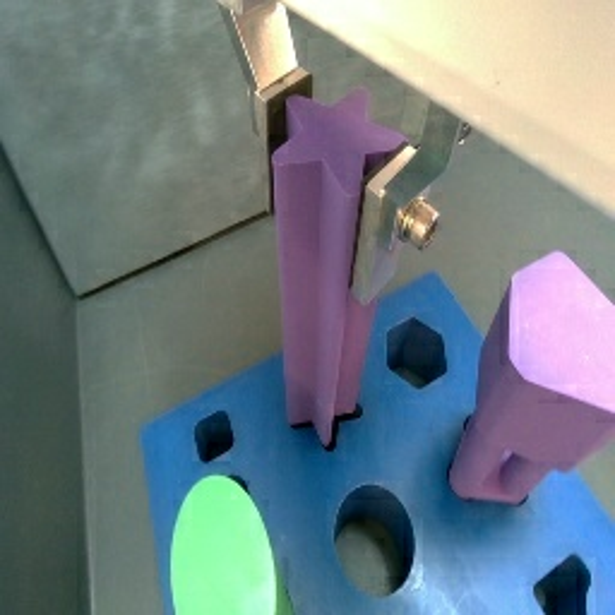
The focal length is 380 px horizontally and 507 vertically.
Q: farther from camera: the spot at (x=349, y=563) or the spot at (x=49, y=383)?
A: spot at (x=49, y=383)
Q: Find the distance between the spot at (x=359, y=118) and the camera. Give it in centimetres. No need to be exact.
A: 13
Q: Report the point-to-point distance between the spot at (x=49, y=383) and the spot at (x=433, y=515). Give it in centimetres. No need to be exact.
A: 28
